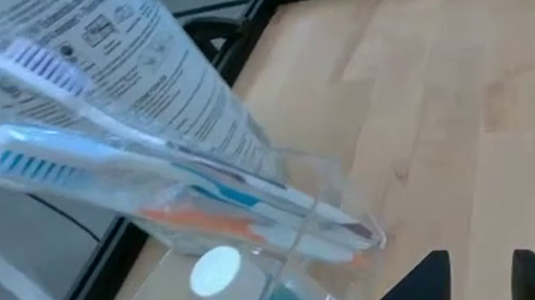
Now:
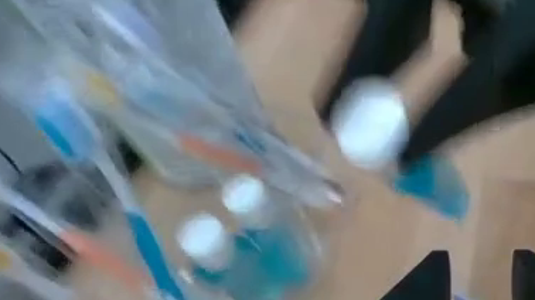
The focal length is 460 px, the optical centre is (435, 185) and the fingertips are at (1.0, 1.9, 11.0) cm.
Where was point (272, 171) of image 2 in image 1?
[266, 227]
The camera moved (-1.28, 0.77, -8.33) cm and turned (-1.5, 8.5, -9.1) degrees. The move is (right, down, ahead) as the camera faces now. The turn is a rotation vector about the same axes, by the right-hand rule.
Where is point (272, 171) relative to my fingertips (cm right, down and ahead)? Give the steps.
In image 1: (266, 227)
Lens distortion: small
Without the rotation = (266, 227) rotated by (1.5, -8.5, 9.1) degrees = (180, 183)
Parallax in x = 180 − 272 = -92 px
Pixels from centre = 180 − 435 = -255 px
Depth = (focal length × move right − pixels from centre × move ahead) / parallax = (460 × (-1.28) − (-255) × (-8.33)) / (-92) = (-588.8 − 2124.15) / (-92) = -2712.95 / (-92) = 29.5 cm
Right of the camera = (x − centre x) × depth / focal length = (272 − 435) × 29.5 / 460 = -10.5 cm
Down from the camera = (y − centre y) × depth / focal length = (171 − 185) × 29.5 / 460 = -0.9 cm
From the fingertips = (right, down, depth) − fingertips = (-10.5, -0.9, 29.5) − (1.0, 1.9, 11.0) = (-11.5, -2.8, 18.5) cm
Between the fingers? no
